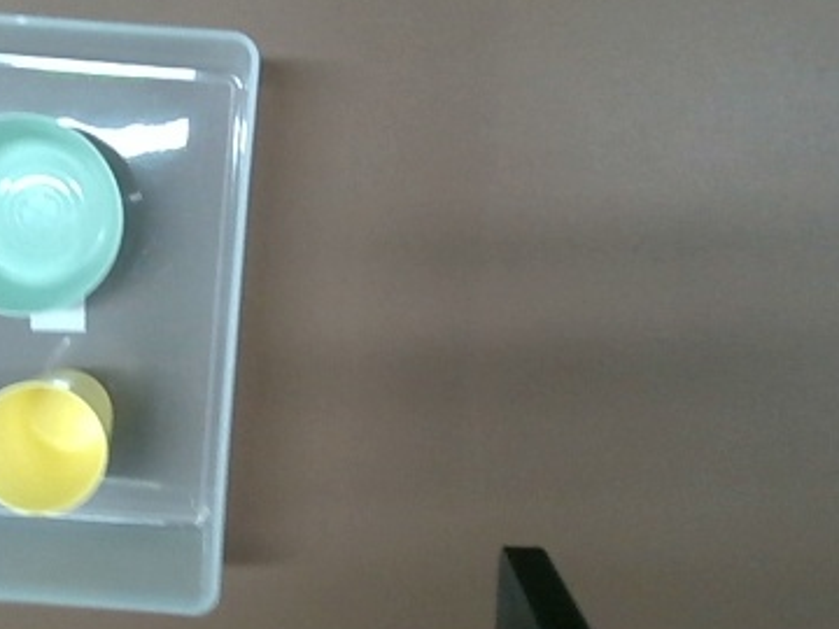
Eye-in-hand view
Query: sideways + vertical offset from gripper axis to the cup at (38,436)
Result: It's 0.143 m to the left and 0.081 m down in the gripper's frame.
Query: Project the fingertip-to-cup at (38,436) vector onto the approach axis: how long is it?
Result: Approx. 0.375 m.
